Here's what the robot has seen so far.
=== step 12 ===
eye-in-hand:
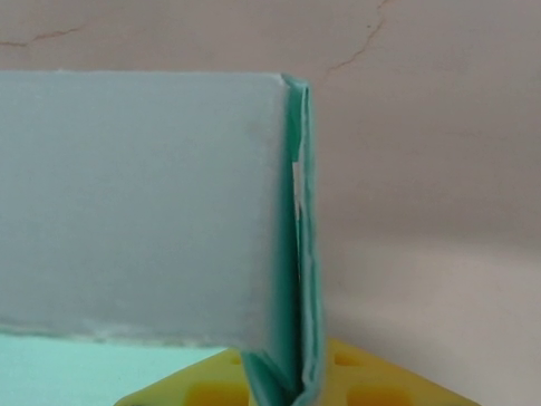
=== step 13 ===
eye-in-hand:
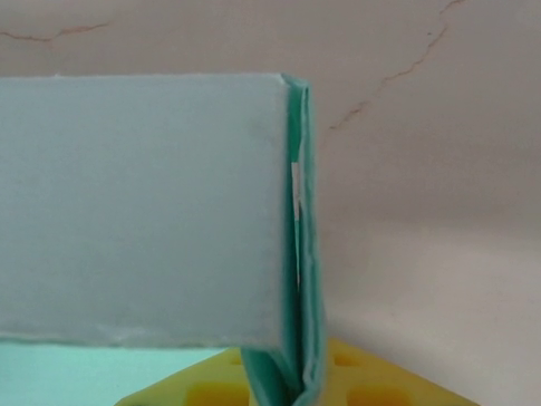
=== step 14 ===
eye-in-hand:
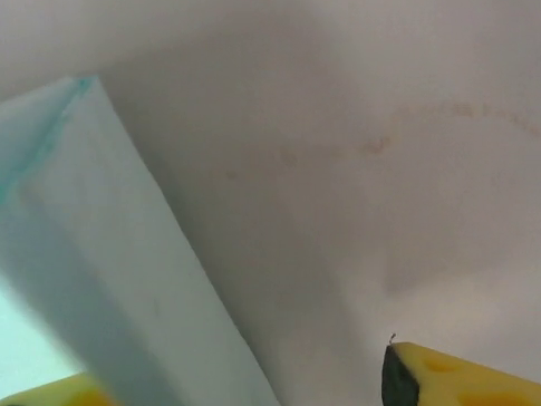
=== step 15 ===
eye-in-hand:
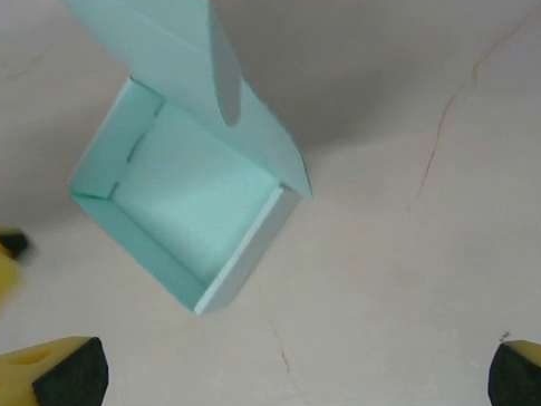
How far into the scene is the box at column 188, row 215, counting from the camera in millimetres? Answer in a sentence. Along the camera's viewing axis, the box at column 188, row 215 is 344 mm out.
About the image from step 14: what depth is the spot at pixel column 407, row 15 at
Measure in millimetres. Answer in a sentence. The camera sees the spot at pixel column 407, row 15 at a depth of 82 mm.
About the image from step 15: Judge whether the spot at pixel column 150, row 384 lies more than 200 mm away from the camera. Yes
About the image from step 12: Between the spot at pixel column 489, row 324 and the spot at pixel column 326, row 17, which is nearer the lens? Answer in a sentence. From the camera's viewpoint, the closer of the spot at pixel column 326, row 17 and the spot at pixel column 489, row 324 is the spot at pixel column 489, row 324.
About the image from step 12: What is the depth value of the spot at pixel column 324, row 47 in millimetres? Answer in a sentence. Judging by eye, the spot at pixel column 324, row 47 is 192 mm from the camera.
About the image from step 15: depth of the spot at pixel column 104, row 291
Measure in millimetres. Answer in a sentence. The z-distance from the camera to the spot at pixel column 104, row 291 is 371 mm.
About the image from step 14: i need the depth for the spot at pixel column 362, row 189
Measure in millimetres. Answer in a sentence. The camera depth at the spot at pixel column 362, row 189 is 95 mm.
